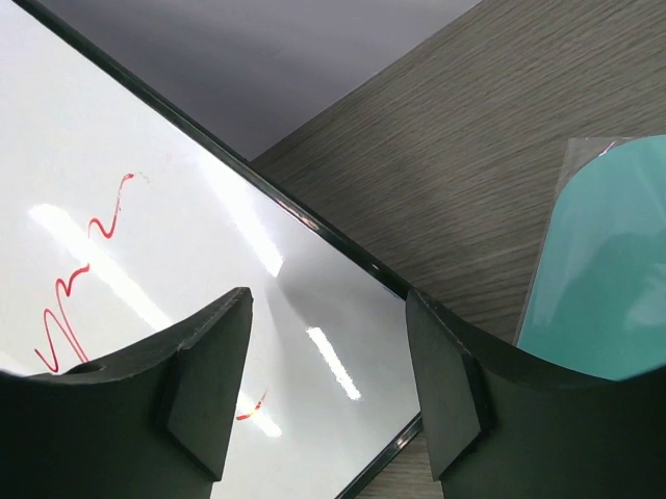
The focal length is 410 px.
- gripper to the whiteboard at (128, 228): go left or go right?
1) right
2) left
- 2
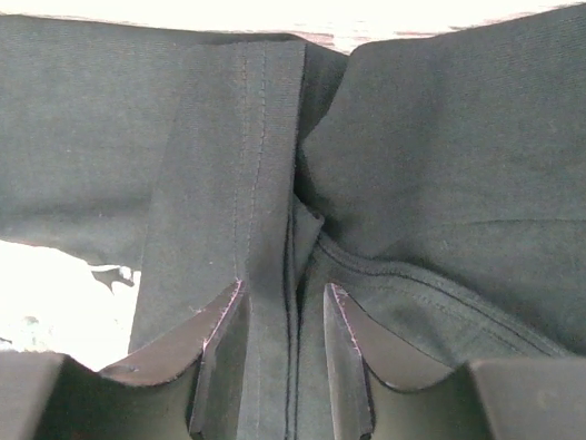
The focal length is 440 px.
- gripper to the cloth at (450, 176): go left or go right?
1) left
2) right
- 2
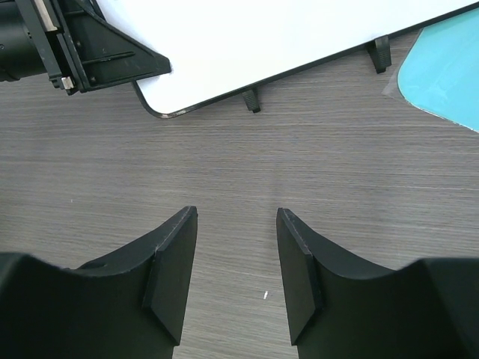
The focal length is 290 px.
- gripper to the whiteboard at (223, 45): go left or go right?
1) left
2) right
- 1
